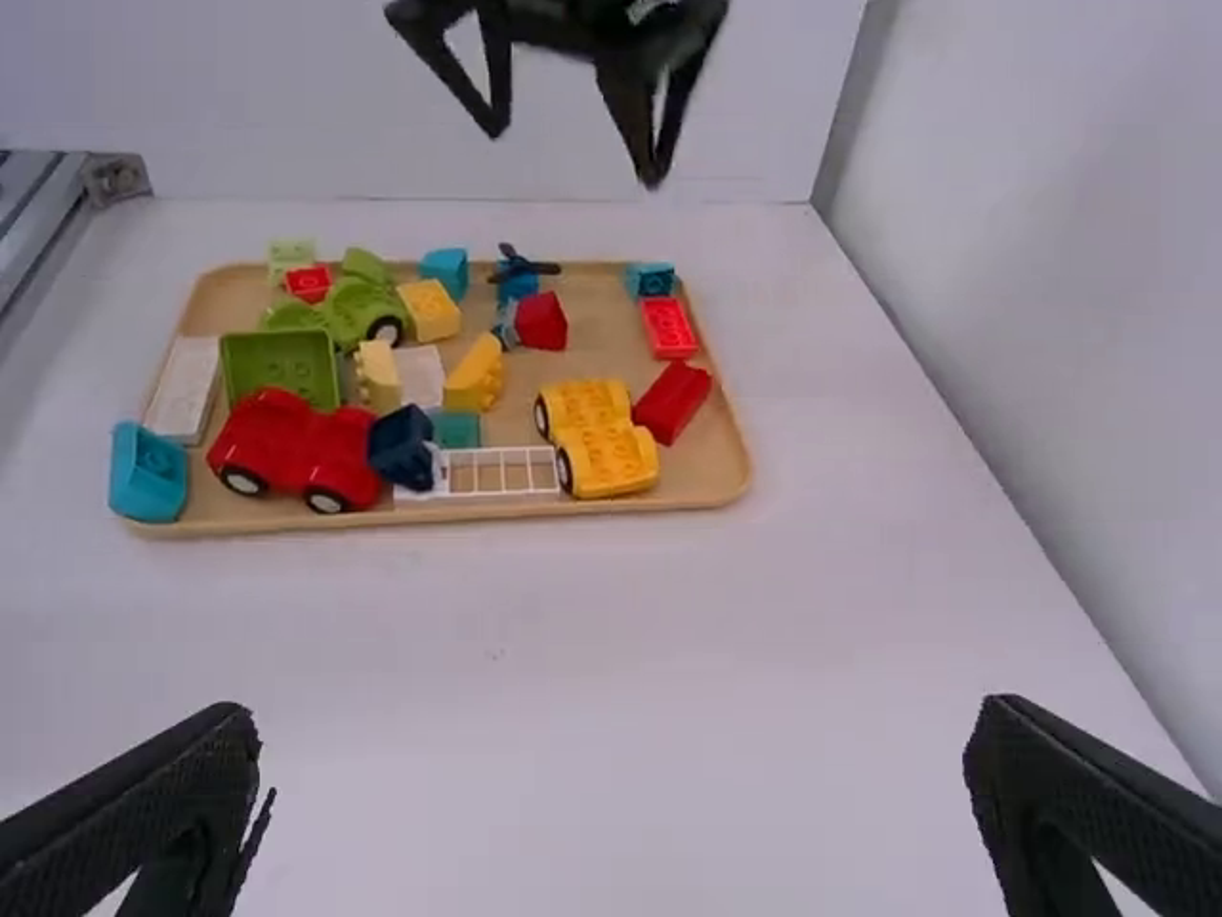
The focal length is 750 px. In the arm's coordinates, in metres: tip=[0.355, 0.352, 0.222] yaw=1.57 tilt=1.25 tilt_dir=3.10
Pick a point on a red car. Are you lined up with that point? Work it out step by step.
Red car: at (293, 449)
Going straight down, the gripper lands: below the image
Gap right in the image ≈ -0.160 m
Gap up in the image ≈ 0.264 m
Image right, in the arm's axes = (cos(yaw), sin(yaw)) = (cos(1.57), sin(1.57)) = (0.001, 1.000)
Image up, in the arm's axes = (-sin(yaw), cos(yaw)) = (-1.000, 0.001)
Move = gap right × image right + gap up × image up = -0.160 × (0.001, 1.000) + 0.264 × (-1.000, 0.001) = (-0.264, -0.160) m
Goal = tip + move = (0.355, 0.352) + (-0.264, -0.160) = (0.091, 0.192) m
Distance to move = √((-0.264)² + (-0.160)²) = 0.309 m
Lined up (within 0.02 m)? 0.309 ≥ 0.02, so no
